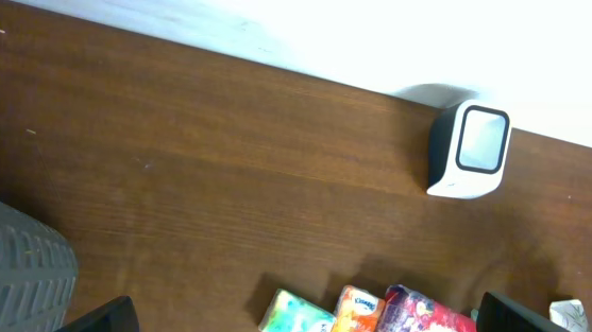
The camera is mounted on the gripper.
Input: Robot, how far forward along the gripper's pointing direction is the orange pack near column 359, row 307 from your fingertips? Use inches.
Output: 9.7
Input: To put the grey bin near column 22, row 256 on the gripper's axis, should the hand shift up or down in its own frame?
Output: down
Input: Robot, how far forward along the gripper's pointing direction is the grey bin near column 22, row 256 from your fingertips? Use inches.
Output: 4.4
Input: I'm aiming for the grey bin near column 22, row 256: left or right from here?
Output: left
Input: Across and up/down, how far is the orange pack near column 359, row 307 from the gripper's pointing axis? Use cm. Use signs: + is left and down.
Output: (-6.0, 24.0)
